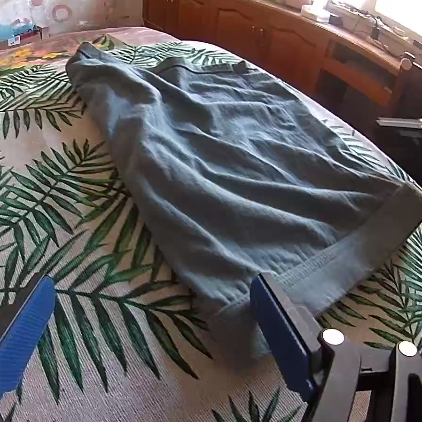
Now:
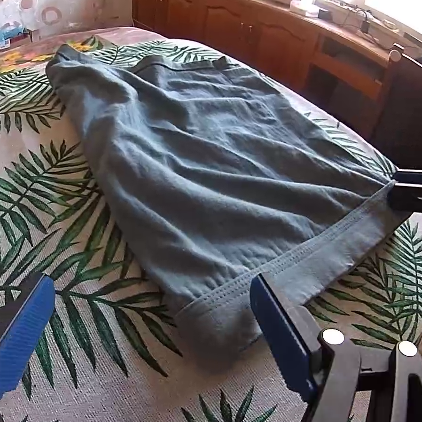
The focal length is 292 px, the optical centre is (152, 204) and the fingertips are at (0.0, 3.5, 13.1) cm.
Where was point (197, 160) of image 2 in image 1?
[222, 165]
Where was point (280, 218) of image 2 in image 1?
[305, 224]
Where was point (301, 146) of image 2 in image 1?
[321, 152]
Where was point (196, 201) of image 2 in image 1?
[226, 206]
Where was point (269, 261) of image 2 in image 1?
[295, 266]
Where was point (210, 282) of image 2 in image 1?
[241, 286]
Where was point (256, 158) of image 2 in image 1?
[278, 163]
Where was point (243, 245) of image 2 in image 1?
[271, 250]
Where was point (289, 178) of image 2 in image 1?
[310, 184]
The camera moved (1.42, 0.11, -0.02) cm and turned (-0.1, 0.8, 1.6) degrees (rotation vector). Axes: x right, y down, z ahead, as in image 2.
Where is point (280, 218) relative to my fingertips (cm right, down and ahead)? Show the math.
Same point in image 1: (305, 224)
Lens distortion: too large to triangulate
Depth ≈ 15.0 cm
Right of the camera ≈ 7.1 cm
Down from the camera ≈ 0.8 cm
From the fingertips = (right, down, depth) - fingertips = (7.1, 0.8, 15.0) - (0.0, 3.5, 13.1) = (7.1, -2.7, 1.9) cm
Between the fingers? no
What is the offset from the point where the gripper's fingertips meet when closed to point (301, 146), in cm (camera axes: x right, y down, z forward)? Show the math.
Same point in image 1: (321, 152)
Lens distortion: too large to triangulate
Depth ≈ 20.3 cm
Right of the camera ≈ 11.7 cm
Down from the camera ≈ -4.5 cm
From the fingertips = (right, down, depth) - fingertips = (11.7, -4.5, 20.3) - (0.0, 3.5, 13.1) = (11.7, -8.0, 7.2) cm
Between the fingers? no
